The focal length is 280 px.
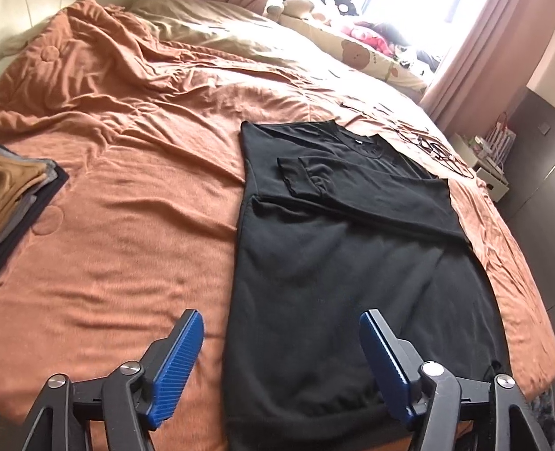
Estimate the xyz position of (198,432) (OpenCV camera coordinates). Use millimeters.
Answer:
(-73, 185, 189)

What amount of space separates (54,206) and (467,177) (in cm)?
116.8

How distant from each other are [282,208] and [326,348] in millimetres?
216

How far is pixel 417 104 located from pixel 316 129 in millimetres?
1332

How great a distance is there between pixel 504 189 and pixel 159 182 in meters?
2.045

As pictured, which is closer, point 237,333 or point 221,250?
point 237,333

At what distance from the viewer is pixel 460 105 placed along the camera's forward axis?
4.674ft

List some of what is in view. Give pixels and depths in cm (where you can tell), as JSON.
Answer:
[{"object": "orange bedspread", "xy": [108, 216], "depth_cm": 31.3}, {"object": "cream padded headboard", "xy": [10, 20]}]

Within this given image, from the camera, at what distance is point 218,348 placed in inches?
10.01

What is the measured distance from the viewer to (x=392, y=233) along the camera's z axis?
47.4 centimetres

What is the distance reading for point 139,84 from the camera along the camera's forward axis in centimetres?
53.8

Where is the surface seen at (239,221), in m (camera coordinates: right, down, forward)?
(-0.052, -0.006, 0.372)

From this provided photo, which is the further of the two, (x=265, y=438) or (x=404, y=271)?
(x=404, y=271)

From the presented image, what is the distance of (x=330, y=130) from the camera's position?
66.0cm

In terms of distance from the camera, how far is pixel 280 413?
8.41 inches

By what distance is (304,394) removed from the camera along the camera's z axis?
9.44 inches

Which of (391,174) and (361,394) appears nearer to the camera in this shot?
(361,394)

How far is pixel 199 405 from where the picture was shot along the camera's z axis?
0.207 metres
